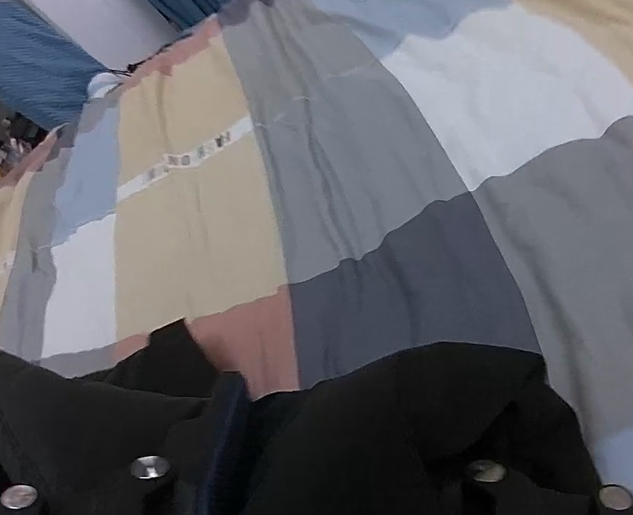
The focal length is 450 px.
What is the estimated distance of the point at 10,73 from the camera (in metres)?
0.80

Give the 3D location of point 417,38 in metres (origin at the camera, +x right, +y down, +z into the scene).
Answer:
(0.095, -0.203, 0.374)

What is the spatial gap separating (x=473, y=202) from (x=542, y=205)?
0.05 m

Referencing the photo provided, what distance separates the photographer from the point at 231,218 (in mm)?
405

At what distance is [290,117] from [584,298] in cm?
31.0

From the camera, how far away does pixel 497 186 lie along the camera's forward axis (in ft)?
0.91

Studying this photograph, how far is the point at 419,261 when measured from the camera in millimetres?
289

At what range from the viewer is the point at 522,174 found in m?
0.27

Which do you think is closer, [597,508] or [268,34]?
[597,508]

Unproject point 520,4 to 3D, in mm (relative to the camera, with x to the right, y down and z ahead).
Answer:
(187, -233, 331)

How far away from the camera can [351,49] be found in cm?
41.7

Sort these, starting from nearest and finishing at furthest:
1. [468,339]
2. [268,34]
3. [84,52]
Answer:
[468,339] → [268,34] → [84,52]

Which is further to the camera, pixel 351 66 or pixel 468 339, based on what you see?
pixel 351 66

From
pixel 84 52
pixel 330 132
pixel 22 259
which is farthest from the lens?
pixel 84 52

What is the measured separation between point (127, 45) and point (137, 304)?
4.350ft

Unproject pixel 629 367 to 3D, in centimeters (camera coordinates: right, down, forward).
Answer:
(16.4, 5.6, 18.7)

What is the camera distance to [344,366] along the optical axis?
28.6cm

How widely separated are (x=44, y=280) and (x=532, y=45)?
64.5 cm

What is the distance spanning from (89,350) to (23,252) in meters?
0.31

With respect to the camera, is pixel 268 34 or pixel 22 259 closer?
pixel 268 34

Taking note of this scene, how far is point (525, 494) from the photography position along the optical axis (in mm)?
69

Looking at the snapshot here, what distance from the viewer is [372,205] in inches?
12.94

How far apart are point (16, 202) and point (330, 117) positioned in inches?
27.34
